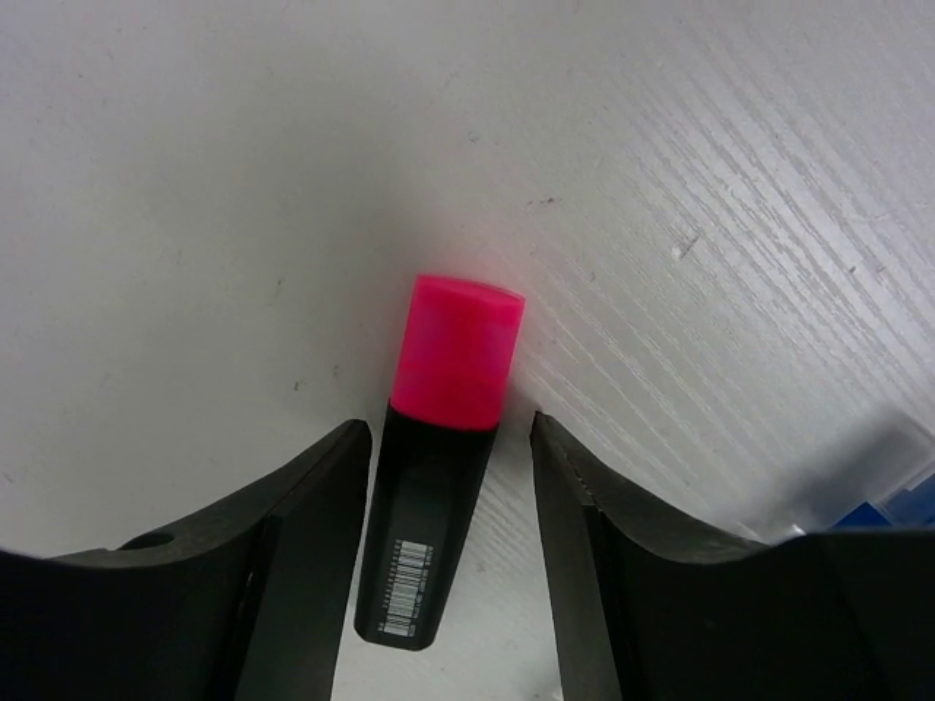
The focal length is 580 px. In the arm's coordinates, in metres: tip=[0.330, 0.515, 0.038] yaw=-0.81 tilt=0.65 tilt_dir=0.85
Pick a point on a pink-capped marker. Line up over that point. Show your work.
Pink-capped marker: at (439, 482)
Where the gripper would land: (450, 429)
Gap right in the image ≈ -0.002 m
Gap up in the image ≈ -0.009 m
Image right, in the arm's axes = (cos(yaw), sin(yaw)) = (cos(-0.81), sin(-0.81)) = (0.689, -0.724)
Image up, in the arm's axes = (-sin(yaw), cos(yaw)) = (0.724, 0.689)
Move = gap right × image right + gap up × image up = -0.002 × (0.689, -0.724) + (-0.009) × (0.724, 0.689) = (-0.008, -0.005) m
New position = tip + move = (0.330, 0.515) + (-0.008, -0.005) = (0.322, 0.510) m
Length of the move = √((-0.008)² + (-0.005)²) = 0.009 m
Lined up before moving (within 0.02 m)? 0.009 < 0.02, so yes
